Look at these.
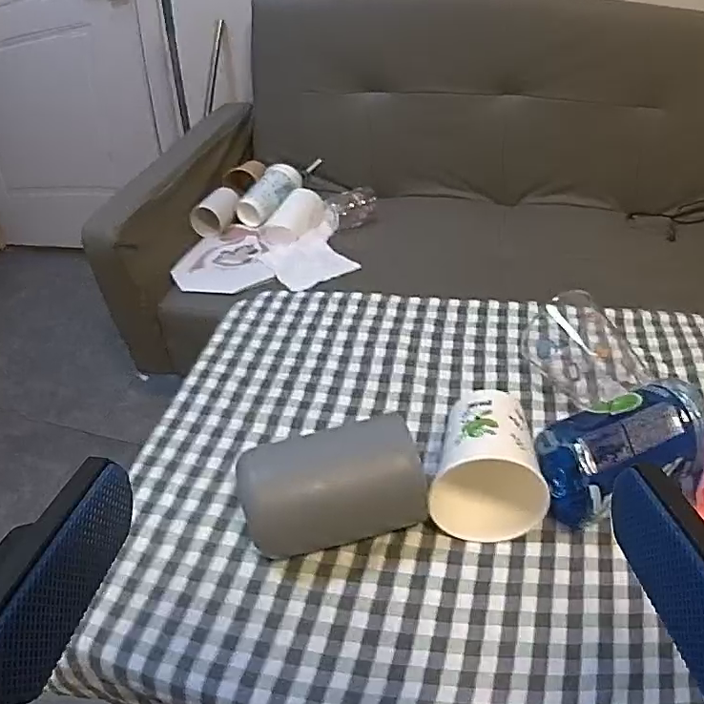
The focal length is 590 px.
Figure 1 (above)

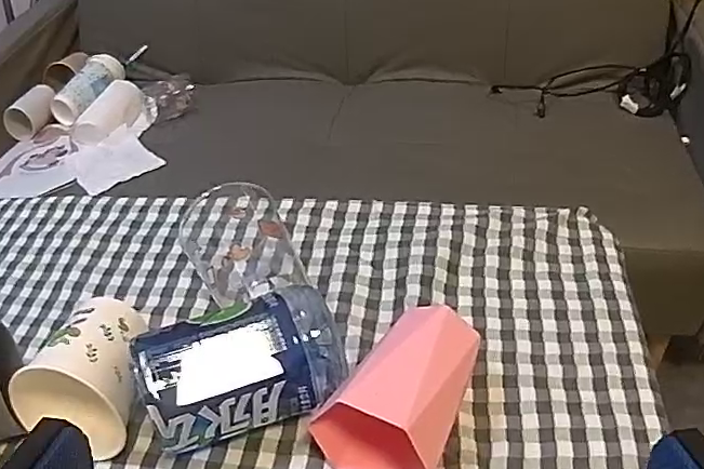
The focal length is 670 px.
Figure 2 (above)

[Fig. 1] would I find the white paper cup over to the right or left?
Right.
